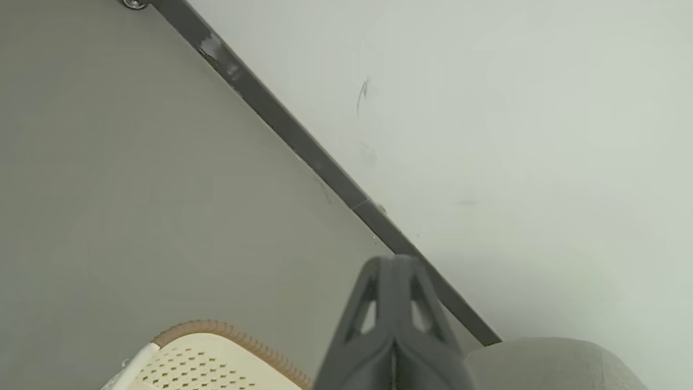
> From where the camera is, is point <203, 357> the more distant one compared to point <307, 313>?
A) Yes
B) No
B
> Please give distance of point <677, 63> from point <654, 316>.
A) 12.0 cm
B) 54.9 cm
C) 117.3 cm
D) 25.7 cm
B
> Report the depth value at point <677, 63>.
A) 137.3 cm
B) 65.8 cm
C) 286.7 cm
B
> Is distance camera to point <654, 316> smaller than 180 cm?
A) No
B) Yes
B
